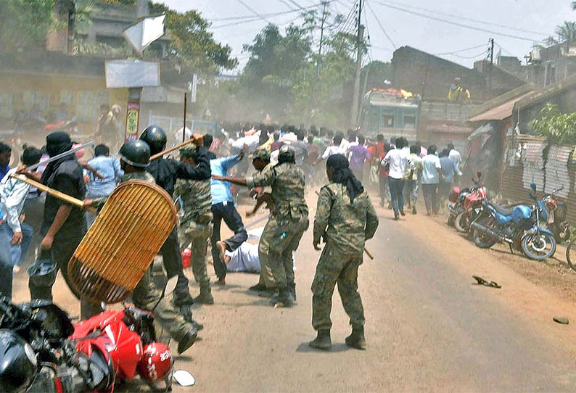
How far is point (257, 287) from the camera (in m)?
9.039
